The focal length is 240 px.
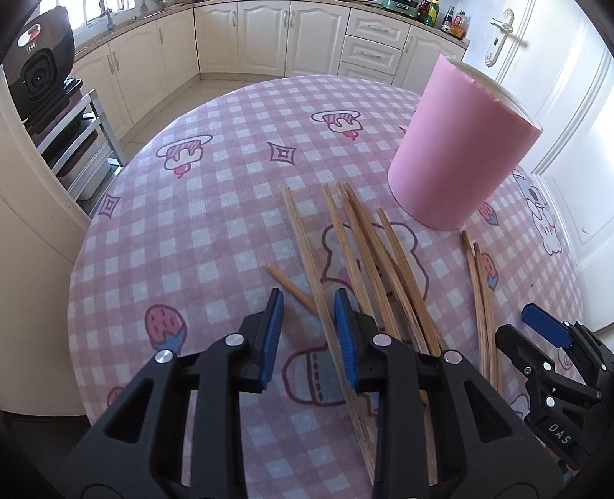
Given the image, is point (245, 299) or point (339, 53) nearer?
point (245, 299)

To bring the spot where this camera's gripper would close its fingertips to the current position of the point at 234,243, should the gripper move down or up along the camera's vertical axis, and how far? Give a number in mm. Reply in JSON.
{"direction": "up", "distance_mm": 30}

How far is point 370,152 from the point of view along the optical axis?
19.5 centimetres

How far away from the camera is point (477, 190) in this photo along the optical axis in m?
0.12

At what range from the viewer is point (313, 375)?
10.7cm

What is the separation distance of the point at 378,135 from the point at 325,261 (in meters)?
0.14

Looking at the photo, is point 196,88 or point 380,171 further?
point 196,88

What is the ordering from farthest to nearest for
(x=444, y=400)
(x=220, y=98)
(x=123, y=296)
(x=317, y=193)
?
(x=220, y=98) → (x=317, y=193) → (x=123, y=296) → (x=444, y=400)

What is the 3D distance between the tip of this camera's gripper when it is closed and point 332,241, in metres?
0.04

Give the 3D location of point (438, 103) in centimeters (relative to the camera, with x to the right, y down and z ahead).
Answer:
(7.3, -7.5, 10.4)

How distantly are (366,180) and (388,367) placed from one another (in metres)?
0.14

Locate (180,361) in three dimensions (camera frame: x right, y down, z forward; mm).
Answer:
(-47, 45, 68)

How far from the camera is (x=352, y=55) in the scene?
50.00 inches

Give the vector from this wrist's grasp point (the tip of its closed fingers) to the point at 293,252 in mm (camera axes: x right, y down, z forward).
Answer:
(-9, -25, 10)

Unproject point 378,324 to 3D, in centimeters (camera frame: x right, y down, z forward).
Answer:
(3.9, 5.0, 12.3)

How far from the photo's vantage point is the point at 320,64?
139.2 centimetres

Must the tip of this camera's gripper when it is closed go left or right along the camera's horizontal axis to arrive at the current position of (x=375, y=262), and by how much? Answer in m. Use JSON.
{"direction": "right", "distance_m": 0.041}

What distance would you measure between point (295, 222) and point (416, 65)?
172.6 centimetres

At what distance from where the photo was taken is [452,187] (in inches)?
4.98

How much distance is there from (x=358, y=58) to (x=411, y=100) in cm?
147.2

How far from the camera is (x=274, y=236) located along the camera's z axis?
0.475 ft

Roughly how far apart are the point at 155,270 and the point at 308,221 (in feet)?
0.34

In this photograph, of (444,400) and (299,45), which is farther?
(299,45)

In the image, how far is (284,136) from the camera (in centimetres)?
19.3

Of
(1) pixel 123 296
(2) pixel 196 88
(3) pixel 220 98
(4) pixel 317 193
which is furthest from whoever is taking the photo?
(2) pixel 196 88

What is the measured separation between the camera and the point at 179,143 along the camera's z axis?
0.18m

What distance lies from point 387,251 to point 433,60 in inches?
68.01
